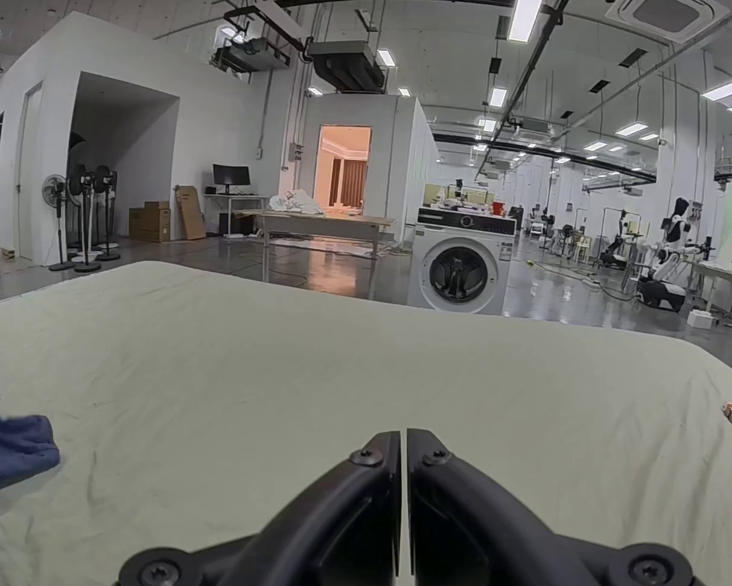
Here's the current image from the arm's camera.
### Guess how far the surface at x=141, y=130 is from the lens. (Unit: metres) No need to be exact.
4.7

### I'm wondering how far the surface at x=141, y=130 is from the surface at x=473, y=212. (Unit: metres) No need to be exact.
5.8

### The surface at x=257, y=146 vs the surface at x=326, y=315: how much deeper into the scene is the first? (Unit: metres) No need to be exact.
5.5

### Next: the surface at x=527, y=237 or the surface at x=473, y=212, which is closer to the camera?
surface at x=473, y=212

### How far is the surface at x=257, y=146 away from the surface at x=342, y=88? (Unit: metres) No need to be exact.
2.1

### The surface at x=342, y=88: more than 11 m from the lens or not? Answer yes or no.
No.

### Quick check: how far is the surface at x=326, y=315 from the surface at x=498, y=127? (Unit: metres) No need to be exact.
8.2

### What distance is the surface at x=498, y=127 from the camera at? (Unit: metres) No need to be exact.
7.2

